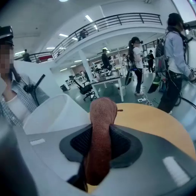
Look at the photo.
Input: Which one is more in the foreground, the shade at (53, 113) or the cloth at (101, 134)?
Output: The cloth
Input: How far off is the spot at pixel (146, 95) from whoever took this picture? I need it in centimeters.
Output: 135.6 centimeters
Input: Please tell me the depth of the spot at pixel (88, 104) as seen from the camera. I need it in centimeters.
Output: 202.3 centimeters
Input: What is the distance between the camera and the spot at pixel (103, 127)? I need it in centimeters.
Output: 9.5 centimeters
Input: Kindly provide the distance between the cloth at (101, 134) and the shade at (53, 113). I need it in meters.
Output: 0.157 meters
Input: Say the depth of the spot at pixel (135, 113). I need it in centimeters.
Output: 39.5 centimeters
